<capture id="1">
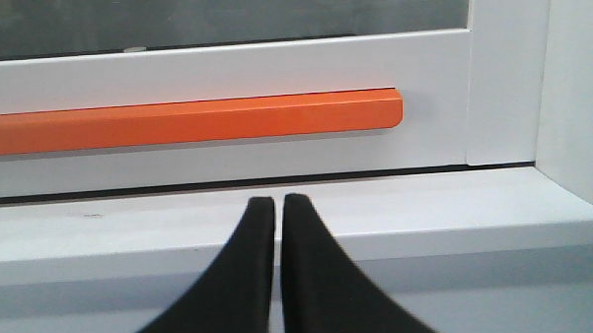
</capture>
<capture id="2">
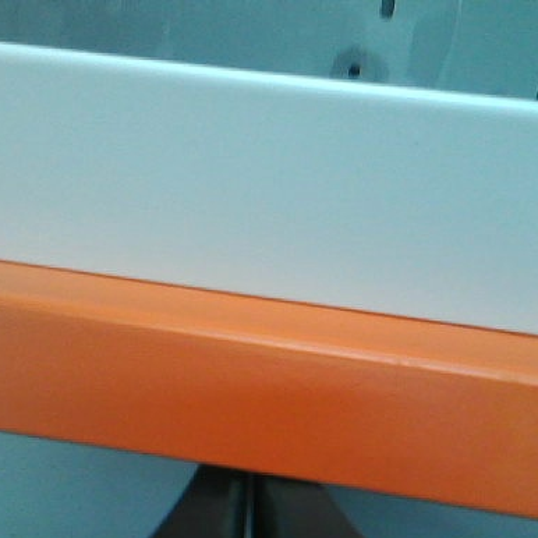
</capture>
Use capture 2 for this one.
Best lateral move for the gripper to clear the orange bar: left.
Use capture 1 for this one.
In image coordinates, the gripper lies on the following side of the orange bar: right.
